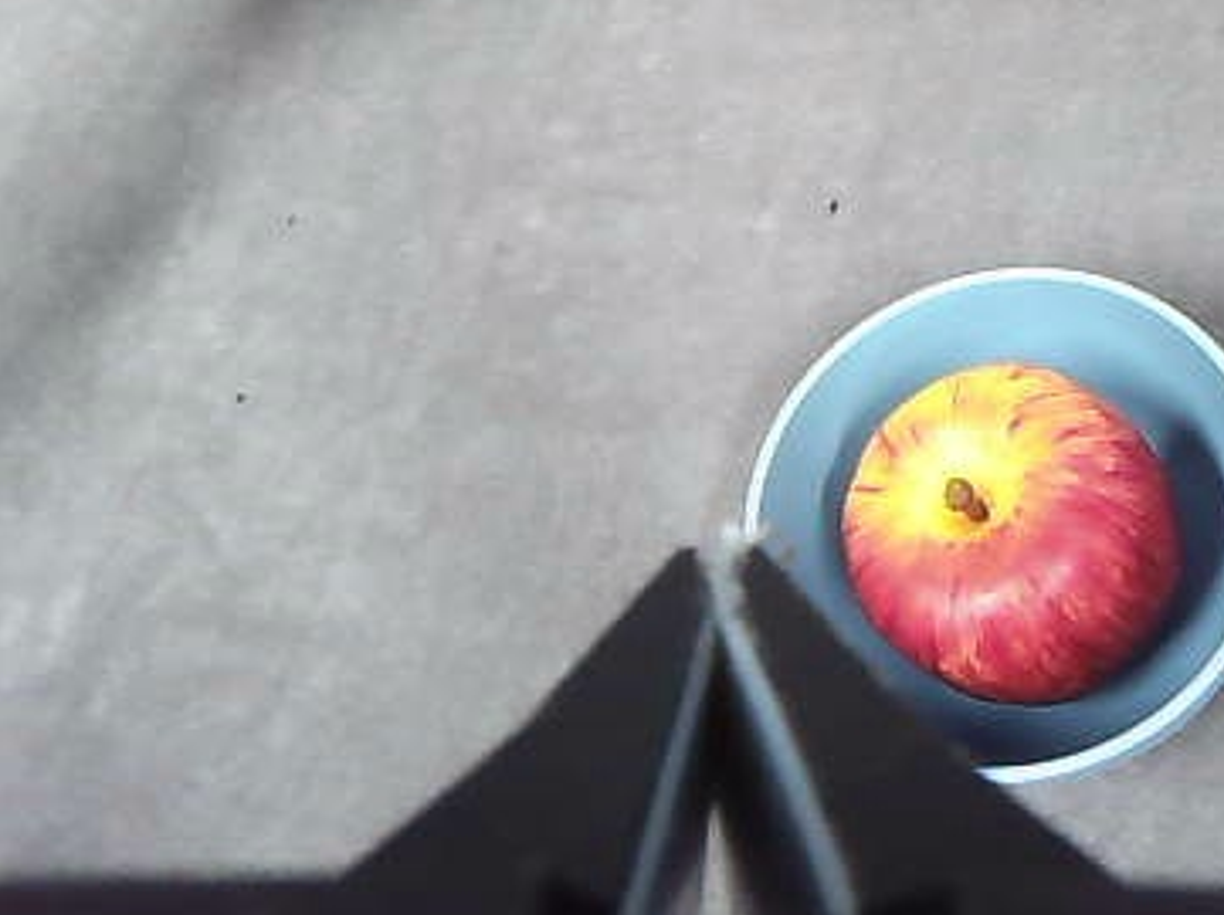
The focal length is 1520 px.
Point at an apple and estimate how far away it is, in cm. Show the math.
Location: (1012, 533)
Edges: (872, 438), (1154, 626)
Size in the image = sqrt((1154 - 872)^2 + (626 - 438)^2) = 339 px
True size: about 7.3 cm
Depth = focal length * true size / size in the image = 1520 * 7.3 / 339 = 32.7 cm
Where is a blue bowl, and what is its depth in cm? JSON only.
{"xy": [1100, 330], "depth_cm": 36.9}
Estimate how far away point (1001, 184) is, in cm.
45.0
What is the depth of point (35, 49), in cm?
68.6
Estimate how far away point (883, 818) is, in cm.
8.5
